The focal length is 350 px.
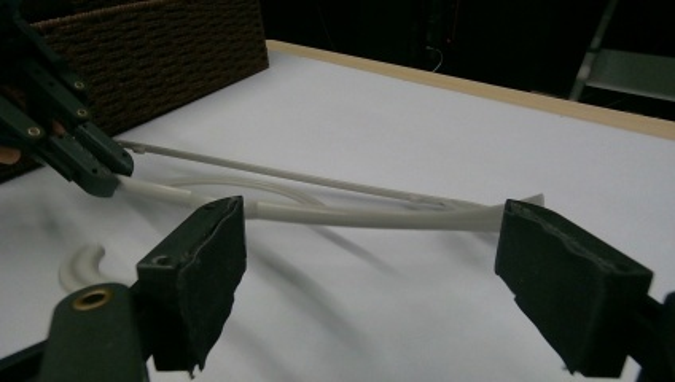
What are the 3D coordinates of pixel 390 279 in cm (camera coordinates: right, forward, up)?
(3.6, 23.2, -5.9)

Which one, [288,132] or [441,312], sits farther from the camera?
[288,132]

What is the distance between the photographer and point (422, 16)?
1.62 m

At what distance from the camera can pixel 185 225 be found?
3.14 inches

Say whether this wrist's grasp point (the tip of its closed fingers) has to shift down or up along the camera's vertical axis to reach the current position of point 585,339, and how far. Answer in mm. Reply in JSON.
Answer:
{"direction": "down", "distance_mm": 23}

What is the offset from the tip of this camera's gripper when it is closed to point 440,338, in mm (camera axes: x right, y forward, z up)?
(50, 86, -78)

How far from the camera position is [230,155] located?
0.36 meters

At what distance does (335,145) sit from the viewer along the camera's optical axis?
36.5cm

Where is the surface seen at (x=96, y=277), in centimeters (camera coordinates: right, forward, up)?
(-17.1, 24.5, -6.2)

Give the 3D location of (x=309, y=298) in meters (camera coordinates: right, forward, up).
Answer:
(-0.018, 0.225, -0.070)

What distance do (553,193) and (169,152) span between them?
36.0 centimetres

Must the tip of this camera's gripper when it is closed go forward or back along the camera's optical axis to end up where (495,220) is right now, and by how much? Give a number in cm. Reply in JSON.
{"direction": "forward", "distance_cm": 8.7}

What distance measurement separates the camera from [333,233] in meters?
0.27

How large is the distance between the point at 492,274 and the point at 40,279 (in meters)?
0.32

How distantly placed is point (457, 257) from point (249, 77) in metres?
0.42

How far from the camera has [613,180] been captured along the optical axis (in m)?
0.29

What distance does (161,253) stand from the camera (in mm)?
67

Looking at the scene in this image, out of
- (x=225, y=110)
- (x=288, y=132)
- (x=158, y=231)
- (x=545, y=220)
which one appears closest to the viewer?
(x=545, y=220)

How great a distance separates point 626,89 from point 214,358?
5.793ft

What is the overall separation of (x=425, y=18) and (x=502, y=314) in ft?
5.61

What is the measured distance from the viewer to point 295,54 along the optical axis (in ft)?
2.10

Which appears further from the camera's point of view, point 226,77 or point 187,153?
point 226,77

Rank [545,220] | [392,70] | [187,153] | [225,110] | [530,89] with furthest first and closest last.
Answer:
[530,89]
[392,70]
[225,110]
[187,153]
[545,220]

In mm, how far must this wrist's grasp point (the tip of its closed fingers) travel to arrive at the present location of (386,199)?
185

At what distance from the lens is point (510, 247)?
3.59 inches

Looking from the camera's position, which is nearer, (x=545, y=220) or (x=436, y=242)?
(x=545, y=220)

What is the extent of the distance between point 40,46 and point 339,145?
0.803 ft
